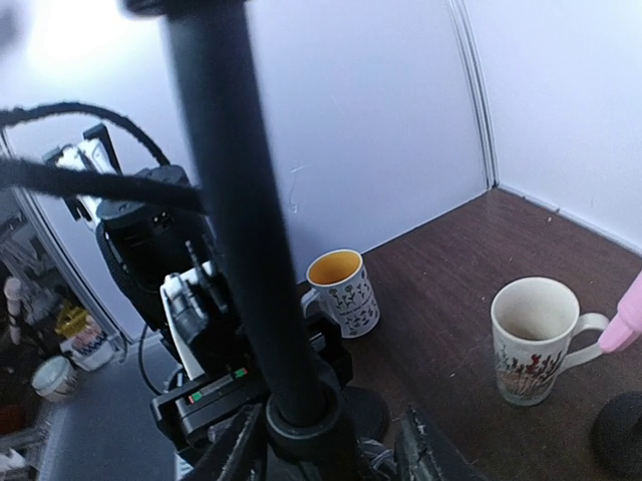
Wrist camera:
Q1. the camera and pixel (561, 367) more than 6 inches apart?
A1. yes

Q2. the camera and pixel (478, 42) more than 10 inches apart?
A2. yes

Q3. the camera and pixel (177, 169) more than 20 inches apart?
A3. no

Q4. the camera and pixel (213, 114) more than 3.1 inches apart?
A4. no

Q5. the camera and pixel (526, 293) more than 30 inches apart?
A5. no

